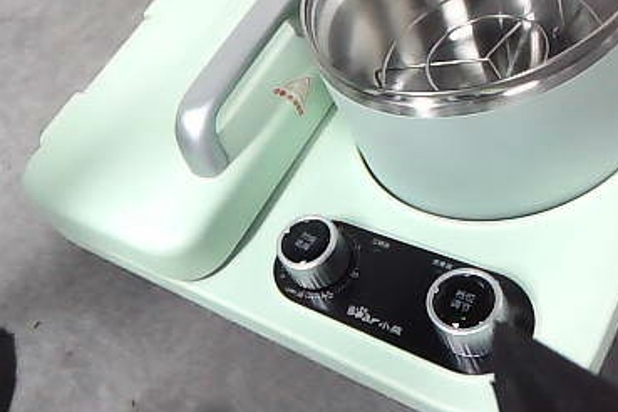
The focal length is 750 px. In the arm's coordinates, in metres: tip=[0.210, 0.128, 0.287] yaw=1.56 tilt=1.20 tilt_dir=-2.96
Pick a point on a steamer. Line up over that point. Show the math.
Steamer: at (508, 148)
Where the gripper would land: below the image
Error right in the image ≈ 0.049 m
Error up in the image ≈ 0.168 m
Image right, in the arm's axes = (cos(yaw), sin(yaw)) = (cos(1.56), sin(1.56)) = (0.011, 1.000)
Image up, in the arm's axes = (-sin(yaw), cos(yaw)) = (-1.000, 0.011)
Move = error right × image right + error up × image up = 0.049 × (0.011, 1.000) + 0.168 × (-1.000, 0.011) = (-0.167, 0.051) m
Target = tip + move = (0.210, 0.128) + (-0.167, 0.051) = (0.043, 0.179) m
Distance to move = √((-0.167)² + 0.051²) = 0.175 m
Lined up before the move (within 0.02 m)? 0.175 ≥ 0.02, so no
